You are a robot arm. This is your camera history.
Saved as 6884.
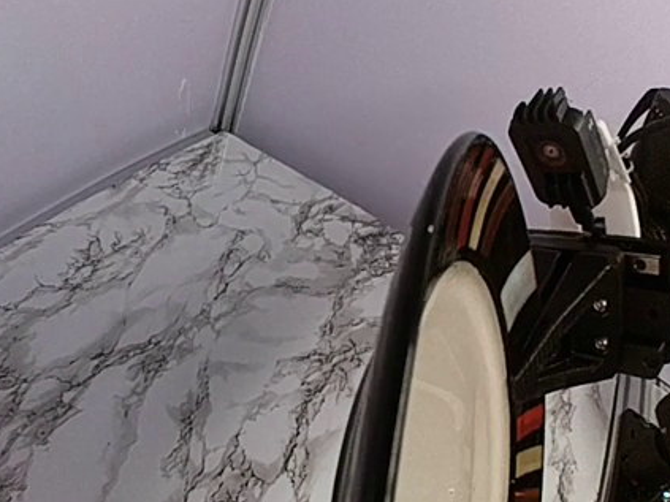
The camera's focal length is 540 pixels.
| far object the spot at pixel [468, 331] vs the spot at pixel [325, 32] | the spot at pixel [325, 32] |
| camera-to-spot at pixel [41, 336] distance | 46 cm |
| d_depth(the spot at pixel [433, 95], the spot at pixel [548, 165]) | 47 cm |
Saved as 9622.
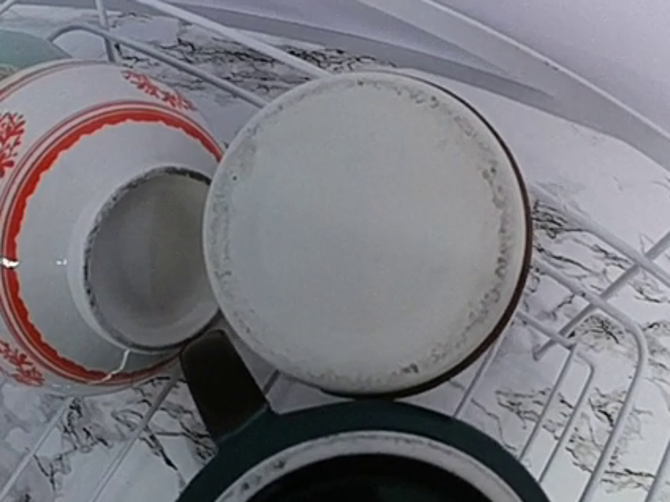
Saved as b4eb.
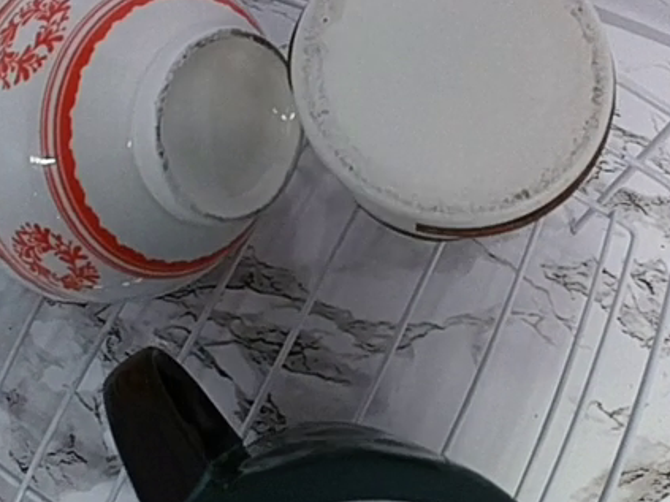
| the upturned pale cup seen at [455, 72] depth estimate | 10 cm |
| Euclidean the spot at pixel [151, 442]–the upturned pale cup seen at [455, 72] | 9 cm |
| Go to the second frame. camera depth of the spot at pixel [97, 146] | 12 cm |
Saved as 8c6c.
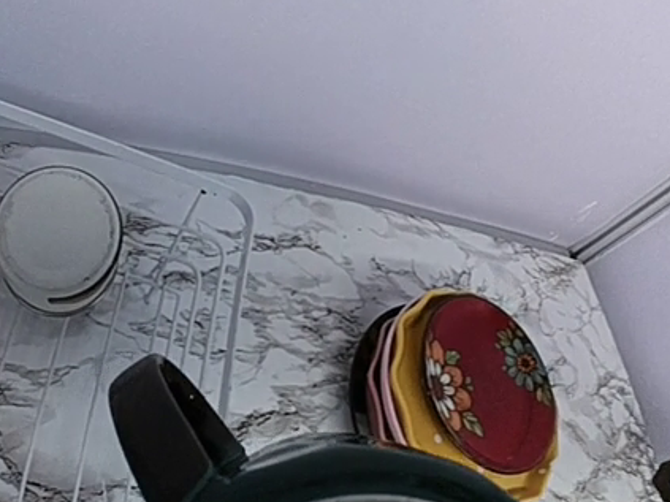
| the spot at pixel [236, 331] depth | 40 cm |
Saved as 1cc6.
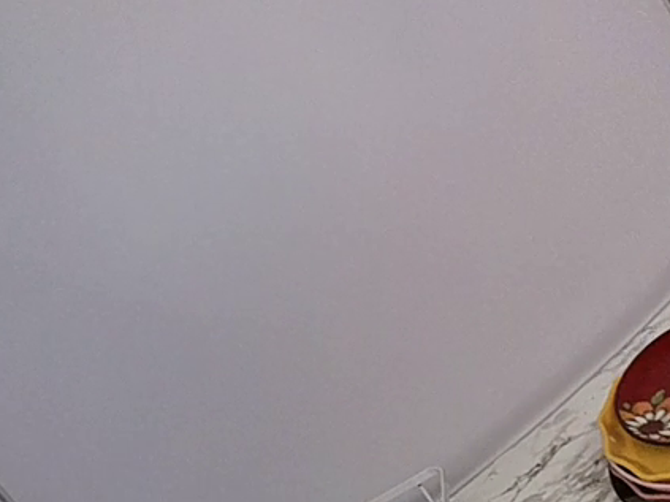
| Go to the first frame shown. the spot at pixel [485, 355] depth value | 18 cm |
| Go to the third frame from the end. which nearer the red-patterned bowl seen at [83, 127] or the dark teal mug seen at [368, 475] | the dark teal mug |
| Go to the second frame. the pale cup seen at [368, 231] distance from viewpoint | 10 cm |
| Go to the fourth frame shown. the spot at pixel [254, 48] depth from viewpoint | 41 cm |
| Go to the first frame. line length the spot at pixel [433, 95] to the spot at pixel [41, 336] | 55 cm |
